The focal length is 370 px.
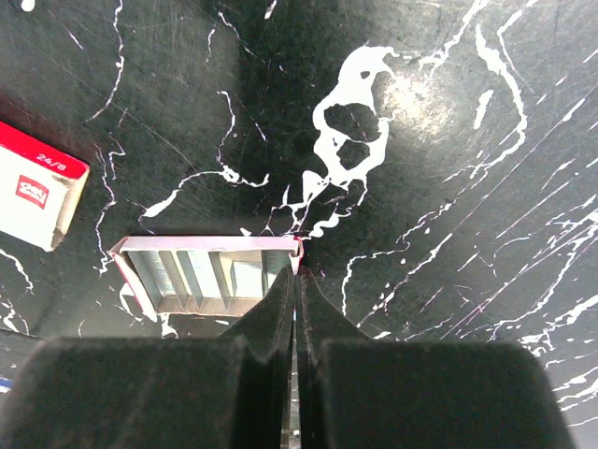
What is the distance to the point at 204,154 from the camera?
117 millimetres

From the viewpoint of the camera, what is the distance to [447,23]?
8.8 centimetres

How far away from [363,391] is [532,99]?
0.334 feet

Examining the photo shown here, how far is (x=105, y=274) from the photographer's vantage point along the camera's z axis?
0.160 meters

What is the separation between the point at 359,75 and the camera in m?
0.098

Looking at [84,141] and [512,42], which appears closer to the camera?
[512,42]

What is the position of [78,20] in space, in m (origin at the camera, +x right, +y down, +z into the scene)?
(-0.056, -0.053, 0.092)

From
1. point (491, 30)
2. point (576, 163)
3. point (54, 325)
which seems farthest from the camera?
point (54, 325)

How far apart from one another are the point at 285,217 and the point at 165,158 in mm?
45

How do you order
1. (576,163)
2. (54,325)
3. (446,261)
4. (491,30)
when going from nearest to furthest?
(491,30), (576,163), (446,261), (54,325)

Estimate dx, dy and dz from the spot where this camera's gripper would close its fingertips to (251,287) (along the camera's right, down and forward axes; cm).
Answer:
(-1.9, 0.6, 0.7)

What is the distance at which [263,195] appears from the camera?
126 millimetres

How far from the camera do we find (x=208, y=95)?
4.09 inches

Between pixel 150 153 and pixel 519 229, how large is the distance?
0.422ft

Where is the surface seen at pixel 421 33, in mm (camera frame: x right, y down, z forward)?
(30, -48, 90)

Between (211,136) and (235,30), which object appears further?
(211,136)

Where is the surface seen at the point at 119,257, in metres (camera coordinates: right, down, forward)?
(-0.070, 0.011, 0.142)

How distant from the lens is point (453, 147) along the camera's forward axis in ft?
0.359

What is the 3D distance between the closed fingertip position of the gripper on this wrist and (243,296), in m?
0.028

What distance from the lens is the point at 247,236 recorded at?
13.9 cm

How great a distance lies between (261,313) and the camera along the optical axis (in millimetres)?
96

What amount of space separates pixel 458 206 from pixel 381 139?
0.124ft

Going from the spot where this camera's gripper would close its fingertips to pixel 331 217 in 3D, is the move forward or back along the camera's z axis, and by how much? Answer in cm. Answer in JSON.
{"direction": "back", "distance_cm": 1.8}

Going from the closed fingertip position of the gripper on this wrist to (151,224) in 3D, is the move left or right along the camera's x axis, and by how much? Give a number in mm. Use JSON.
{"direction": "left", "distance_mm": 54}

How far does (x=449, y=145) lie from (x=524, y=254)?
0.059m

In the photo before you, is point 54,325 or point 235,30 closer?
point 235,30

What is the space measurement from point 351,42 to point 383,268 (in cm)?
8.6
